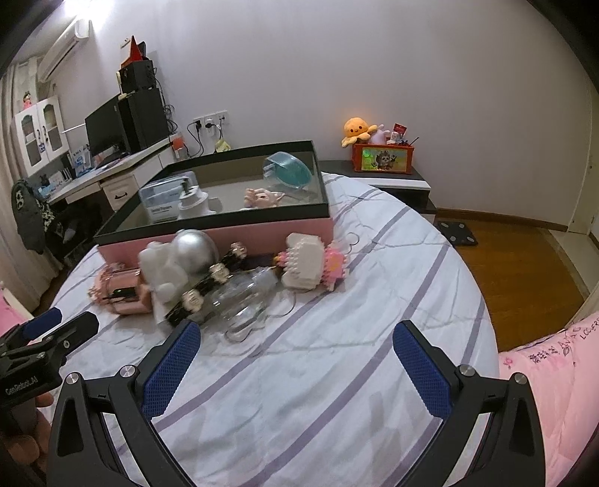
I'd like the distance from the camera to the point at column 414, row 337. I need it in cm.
It's roughly 8.7 cm from the lens.

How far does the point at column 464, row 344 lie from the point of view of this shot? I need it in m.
Close to 0.129 m.

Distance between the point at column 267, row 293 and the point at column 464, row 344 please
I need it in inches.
Just about 6.4 in.

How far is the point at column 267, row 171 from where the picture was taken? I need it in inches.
Depth: 13.0 in.

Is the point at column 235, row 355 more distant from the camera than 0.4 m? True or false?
false

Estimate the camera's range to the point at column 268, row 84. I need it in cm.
Estimated at 104.5 cm.

